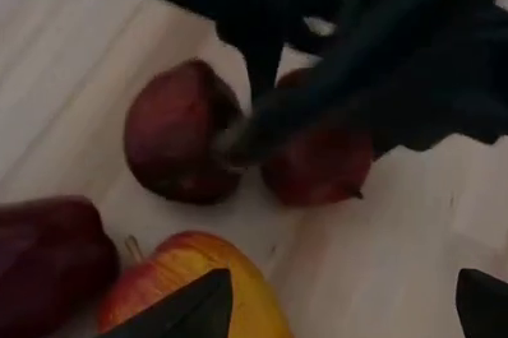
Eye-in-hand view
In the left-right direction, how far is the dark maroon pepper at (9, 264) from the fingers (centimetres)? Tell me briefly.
About 13.5 centimetres to the left.

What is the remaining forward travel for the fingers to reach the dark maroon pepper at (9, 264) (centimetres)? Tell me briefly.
5.5 centimetres or so.

